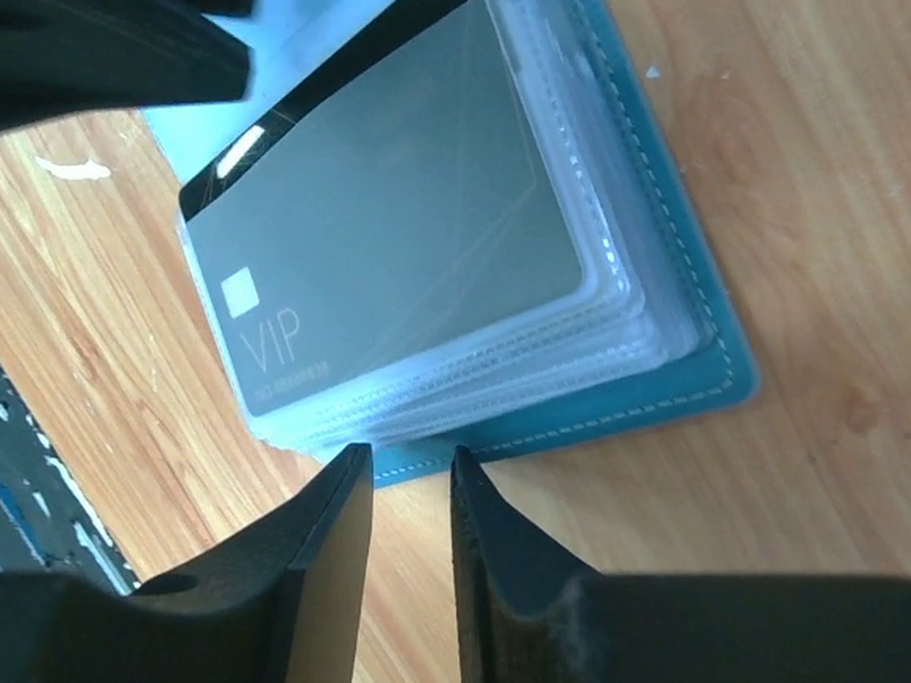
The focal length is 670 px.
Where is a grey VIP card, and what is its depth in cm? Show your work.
Location: (382, 241)
Edges: (325, 102), (420, 351)
Apparent span = √((420 − 325)² + (351 − 102)²) = 267 px
Real span ≈ 4.7 cm
Distance = focal length × real span ÷ apparent span = 670 × 4.7 ÷ 267 = 11.8 cm
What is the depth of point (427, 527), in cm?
17.3
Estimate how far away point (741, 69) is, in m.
0.100
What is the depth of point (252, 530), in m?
0.096
